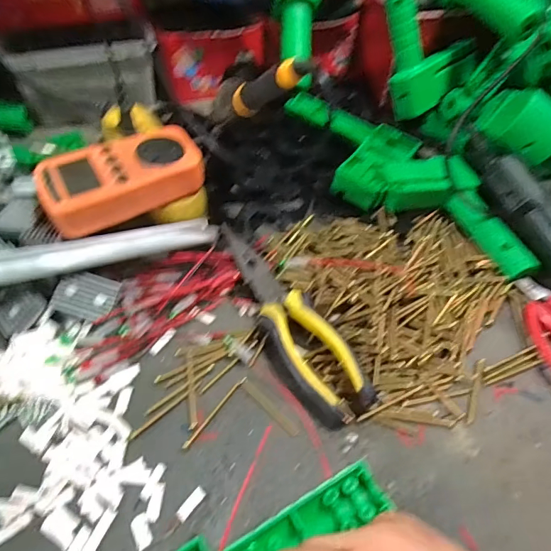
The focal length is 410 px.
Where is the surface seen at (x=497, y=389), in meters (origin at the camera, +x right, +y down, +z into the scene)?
(0.171, 0.088, 0.318)

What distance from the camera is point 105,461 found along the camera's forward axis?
0.27 metres

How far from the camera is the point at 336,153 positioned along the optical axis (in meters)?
0.46

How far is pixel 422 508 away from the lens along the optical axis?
26.2cm

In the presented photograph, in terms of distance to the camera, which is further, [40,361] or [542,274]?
[542,274]

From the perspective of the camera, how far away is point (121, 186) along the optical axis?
1.091 feet

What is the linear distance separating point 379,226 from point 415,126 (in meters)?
0.23

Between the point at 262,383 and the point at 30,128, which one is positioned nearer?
the point at 262,383

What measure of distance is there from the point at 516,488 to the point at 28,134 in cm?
58.8

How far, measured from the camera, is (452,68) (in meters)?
0.51

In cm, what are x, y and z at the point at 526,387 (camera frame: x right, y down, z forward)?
(19.5, 8.7, 32.1)

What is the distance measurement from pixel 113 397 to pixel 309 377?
0.14 metres

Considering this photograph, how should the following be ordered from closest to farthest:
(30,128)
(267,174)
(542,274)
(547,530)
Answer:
(547,530) → (542,274) → (267,174) → (30,128)

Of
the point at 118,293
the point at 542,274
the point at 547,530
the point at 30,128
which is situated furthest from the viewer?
the point at 30,128

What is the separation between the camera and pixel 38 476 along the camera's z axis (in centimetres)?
26.1

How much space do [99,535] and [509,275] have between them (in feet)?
1.21

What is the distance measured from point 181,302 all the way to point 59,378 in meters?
0.10

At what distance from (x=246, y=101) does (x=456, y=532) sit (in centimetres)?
36.8

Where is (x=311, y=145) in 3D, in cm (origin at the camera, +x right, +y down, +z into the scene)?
(4.0, -14.4, 45.8)

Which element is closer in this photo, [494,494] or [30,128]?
[494,494]

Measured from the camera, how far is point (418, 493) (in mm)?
266

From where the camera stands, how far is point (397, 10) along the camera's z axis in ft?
1.50

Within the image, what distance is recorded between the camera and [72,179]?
331 millimetres
